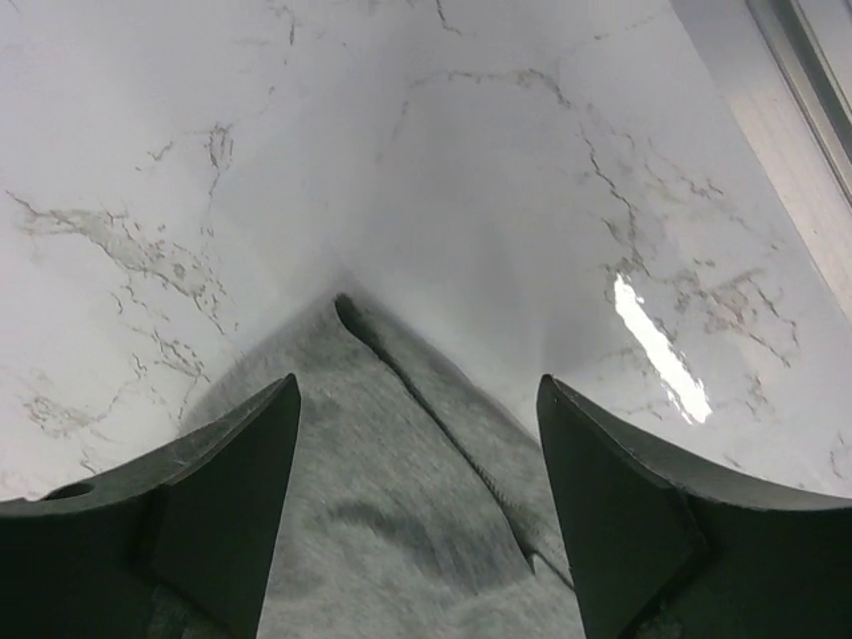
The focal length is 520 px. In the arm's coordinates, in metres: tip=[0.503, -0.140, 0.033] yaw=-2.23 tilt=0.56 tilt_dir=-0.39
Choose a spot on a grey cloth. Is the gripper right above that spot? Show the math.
Grey cloth: pixel (421, 531)
Spot straight below the gripper: (425, 369)
Gap right in the picture: about -0.002 m
Gap up in the picture: about -0.066 m
Picture right, in the arm's axes = (cos(yaw), sin(yaw)) = (cos(-2.23), sin(-2.23)) = (-0.612, -0.790)
Picture up, in the arm's axes = (-sin(yaw), cos(yaw)) = (0.790, -0.612)
Move = gap right * picture right + gap up * picture up = -0.002 * (-0.612, -0.790) + (-0.066) * (0.790, -0.612) = (-0.051, 0.042) m
Target = tip + move = (0.503, -0.140) + (-0.051, 0.042) = (0.452, -0.098) m
Length of the move = sqrt((-0.051)^2 + 0.042^2) = 0.066 m
Lined up (within 0.02 m)? 0.066 >= 0.02, so no
